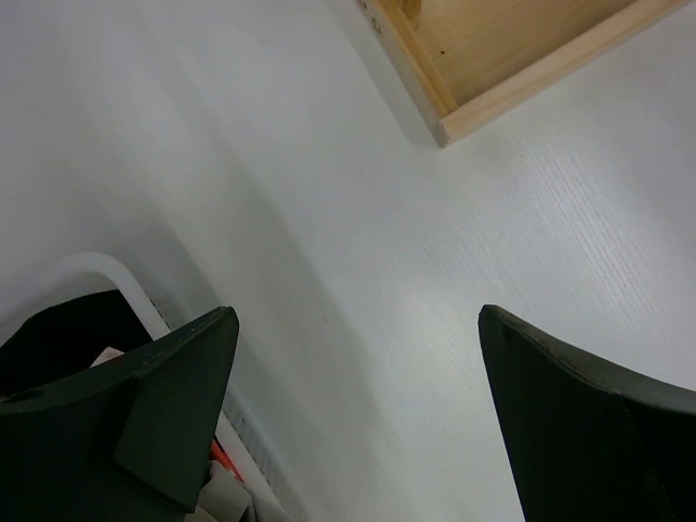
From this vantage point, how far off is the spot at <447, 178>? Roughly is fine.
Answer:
37 centimeters
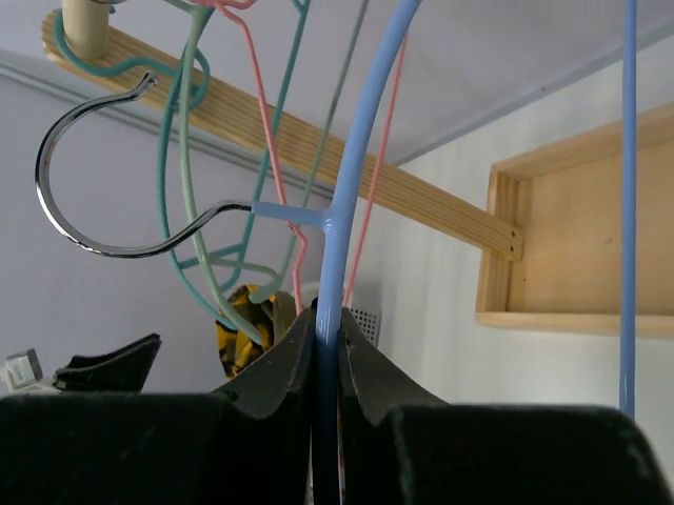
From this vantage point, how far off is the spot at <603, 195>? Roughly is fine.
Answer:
50 centimeters
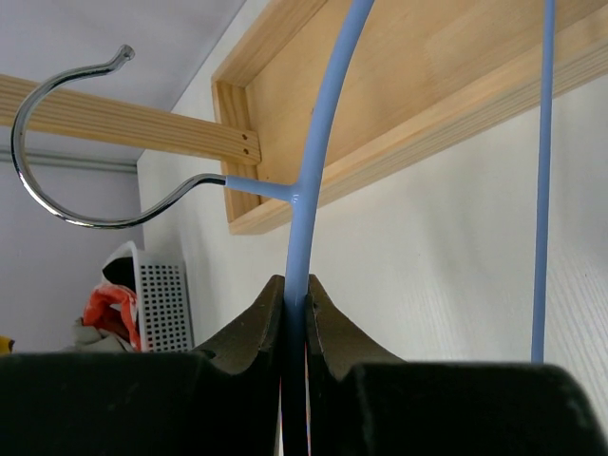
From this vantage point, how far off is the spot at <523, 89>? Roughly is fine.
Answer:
24 centimeters
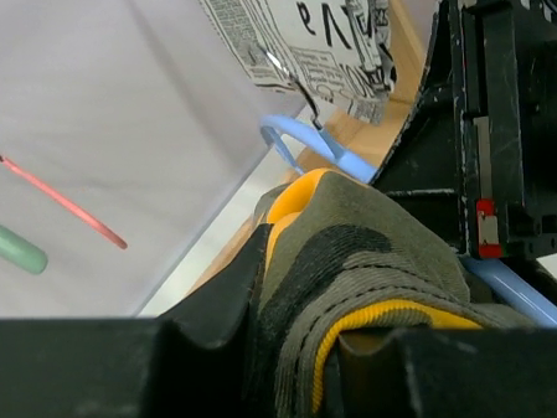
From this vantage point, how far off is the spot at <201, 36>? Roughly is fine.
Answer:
72 centimeters
